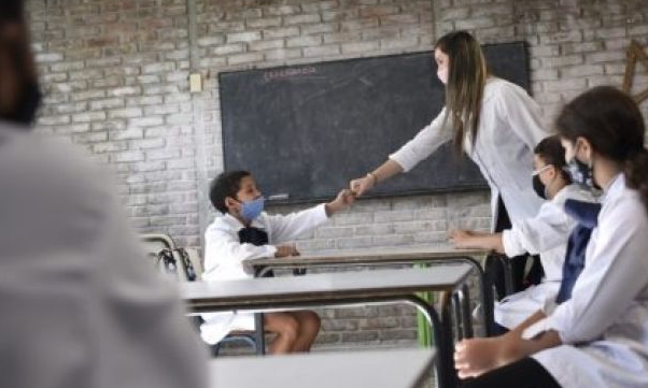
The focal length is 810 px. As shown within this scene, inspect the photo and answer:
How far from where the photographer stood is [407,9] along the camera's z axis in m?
5.53

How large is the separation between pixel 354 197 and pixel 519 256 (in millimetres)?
868

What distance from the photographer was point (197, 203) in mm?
5933

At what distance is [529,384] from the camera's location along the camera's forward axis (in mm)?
1746

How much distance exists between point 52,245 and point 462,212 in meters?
5.00

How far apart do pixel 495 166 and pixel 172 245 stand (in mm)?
1971

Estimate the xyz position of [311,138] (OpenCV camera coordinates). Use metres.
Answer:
(-0.08, -0.39, 5.61)

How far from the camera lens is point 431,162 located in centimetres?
545

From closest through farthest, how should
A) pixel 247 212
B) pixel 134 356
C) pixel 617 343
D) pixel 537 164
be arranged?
pixel 134 356 → pixel 617 343 → pixel 537 164 → pixel 247 212

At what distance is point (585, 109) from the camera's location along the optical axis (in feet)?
6.34

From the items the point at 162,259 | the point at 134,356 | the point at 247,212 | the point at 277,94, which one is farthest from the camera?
the point at 277,94

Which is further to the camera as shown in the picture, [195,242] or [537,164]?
[195,242]

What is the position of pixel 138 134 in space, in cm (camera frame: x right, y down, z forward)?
(-135, -43, 605)

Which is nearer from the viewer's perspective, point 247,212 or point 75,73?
point 247,212

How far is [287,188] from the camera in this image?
18.5 ft

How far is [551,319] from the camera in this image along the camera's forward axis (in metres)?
1.86

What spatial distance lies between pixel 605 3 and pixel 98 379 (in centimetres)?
524

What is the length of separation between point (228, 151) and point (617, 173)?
410 centimetres

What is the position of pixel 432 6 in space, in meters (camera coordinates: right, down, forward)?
(0.74, -1.28, 5.48)

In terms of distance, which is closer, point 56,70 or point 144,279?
point 144,279

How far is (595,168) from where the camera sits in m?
1.97

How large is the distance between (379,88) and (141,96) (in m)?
1.78

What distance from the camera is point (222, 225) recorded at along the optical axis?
12.8 ft
